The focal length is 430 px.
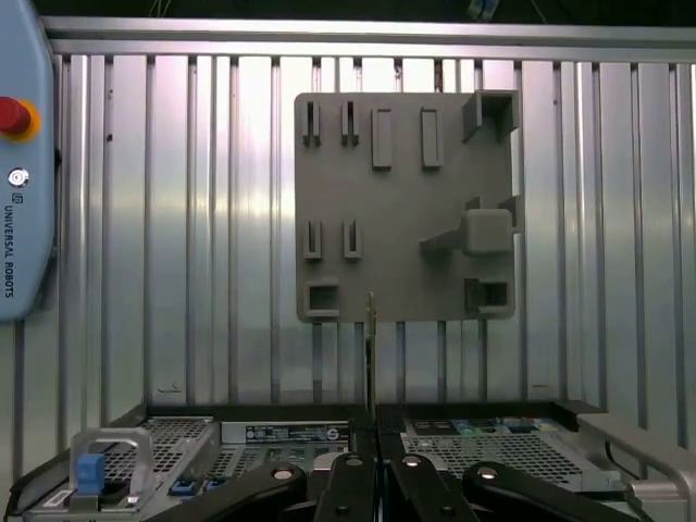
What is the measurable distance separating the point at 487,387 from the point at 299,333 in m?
0.19

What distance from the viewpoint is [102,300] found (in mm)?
403

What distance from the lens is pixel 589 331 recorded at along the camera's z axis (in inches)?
16.48

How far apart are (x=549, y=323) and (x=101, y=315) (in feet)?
1.41

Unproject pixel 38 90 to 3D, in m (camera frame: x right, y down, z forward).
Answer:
(-0.270, -0.155, 0.374)

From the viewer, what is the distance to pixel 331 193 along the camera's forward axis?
1.333ft

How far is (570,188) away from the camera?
0.42 meters

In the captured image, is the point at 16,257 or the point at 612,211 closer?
the point at 16,257

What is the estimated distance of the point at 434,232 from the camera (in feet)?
1.34

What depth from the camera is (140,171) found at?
16.04 inches

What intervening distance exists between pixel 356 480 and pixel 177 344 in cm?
34.2

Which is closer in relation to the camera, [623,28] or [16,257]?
[16,257]

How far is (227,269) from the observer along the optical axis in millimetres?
408

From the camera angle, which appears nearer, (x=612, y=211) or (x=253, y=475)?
(x=253, y=475)

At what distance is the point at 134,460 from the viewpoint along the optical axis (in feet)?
0.94

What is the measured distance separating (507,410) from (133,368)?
0.35 metres

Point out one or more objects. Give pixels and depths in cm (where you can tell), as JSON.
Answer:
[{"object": "ram", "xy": [371, 347]}, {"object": "pendant", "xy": [22, 162], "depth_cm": 37.0}]

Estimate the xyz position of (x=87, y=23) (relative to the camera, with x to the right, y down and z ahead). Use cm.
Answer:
(-24.8, -23.4, 40.8)
